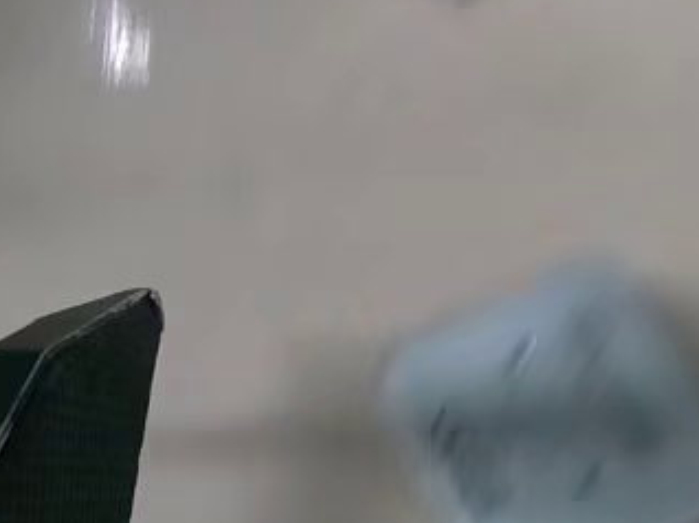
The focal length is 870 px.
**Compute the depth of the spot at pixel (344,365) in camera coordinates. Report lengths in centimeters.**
14.1cm.

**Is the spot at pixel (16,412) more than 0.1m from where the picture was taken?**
No.

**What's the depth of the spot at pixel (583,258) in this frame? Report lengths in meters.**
0.146m.

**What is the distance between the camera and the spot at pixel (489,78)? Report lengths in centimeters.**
16.7cm.

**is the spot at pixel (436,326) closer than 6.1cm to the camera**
No.

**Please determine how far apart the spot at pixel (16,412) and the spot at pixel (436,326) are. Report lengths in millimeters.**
84mm.

